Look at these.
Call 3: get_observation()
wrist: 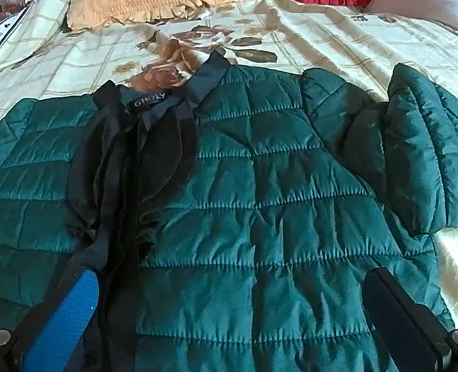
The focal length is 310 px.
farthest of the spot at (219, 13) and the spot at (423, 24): spot at (219, 13)
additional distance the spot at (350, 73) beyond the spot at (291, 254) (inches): 7
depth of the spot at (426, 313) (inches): 3
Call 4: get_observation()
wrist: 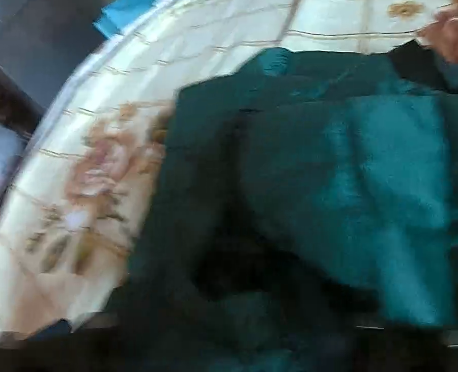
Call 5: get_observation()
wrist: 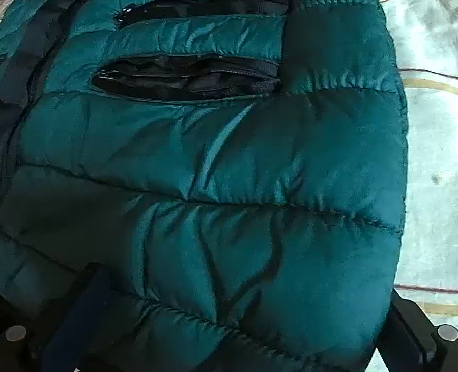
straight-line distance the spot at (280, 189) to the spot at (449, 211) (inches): 3
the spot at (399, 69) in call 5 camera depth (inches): 5
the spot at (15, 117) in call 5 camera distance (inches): 7
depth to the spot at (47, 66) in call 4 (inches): 52
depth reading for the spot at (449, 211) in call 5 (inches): 4
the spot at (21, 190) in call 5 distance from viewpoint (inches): 6
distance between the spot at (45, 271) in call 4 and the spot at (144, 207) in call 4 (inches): 7
